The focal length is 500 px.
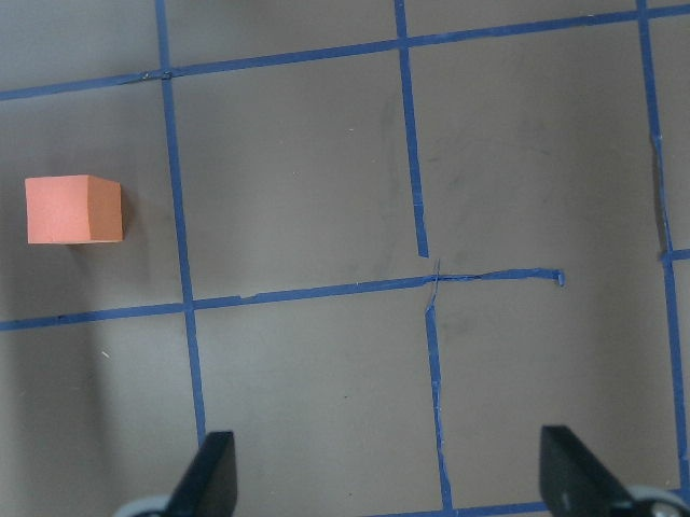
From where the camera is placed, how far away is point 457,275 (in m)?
0.502

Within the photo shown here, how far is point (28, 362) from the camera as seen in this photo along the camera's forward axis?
0.524 meters

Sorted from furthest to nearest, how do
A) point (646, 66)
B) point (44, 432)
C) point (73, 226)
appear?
point (44, 432), point (646, 66), point (73, 226)

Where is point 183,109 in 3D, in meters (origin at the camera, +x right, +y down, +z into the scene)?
(-0.166, -0.154, 0.510)

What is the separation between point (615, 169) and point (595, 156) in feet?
0.075

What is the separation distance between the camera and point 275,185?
50.8 centimetres

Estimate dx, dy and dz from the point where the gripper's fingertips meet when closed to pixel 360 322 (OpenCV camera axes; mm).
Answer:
(2, 6, 347)

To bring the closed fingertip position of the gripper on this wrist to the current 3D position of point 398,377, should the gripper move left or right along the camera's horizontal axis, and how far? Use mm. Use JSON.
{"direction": "right", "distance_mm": 40}

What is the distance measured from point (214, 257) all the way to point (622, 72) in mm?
446

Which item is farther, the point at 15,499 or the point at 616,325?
the point at 15,499

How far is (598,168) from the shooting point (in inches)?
19.41

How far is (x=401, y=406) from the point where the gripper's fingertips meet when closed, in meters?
0.362

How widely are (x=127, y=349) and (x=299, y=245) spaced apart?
20.9 cm

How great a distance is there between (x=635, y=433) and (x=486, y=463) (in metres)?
0.151

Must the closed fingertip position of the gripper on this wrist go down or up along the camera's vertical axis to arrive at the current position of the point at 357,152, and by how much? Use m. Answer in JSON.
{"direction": "up", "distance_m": 0.166}

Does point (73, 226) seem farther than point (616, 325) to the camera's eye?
No

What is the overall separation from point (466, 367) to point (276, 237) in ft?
0.763

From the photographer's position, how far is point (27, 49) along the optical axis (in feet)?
1.691

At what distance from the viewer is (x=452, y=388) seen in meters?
0.505

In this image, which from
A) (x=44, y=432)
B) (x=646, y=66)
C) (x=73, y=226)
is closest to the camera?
(x=73, y=226)

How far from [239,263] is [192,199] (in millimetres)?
81

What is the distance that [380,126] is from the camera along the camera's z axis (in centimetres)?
50.2

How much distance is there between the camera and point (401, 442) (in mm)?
509

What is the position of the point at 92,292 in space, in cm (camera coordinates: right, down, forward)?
(-26.4, 3.4, 51.9)

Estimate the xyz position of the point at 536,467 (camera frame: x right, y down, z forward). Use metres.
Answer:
(0.191, 0.210, 0.503)

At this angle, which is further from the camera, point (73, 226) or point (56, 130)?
point (56, 130)

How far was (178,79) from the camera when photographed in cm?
50.9
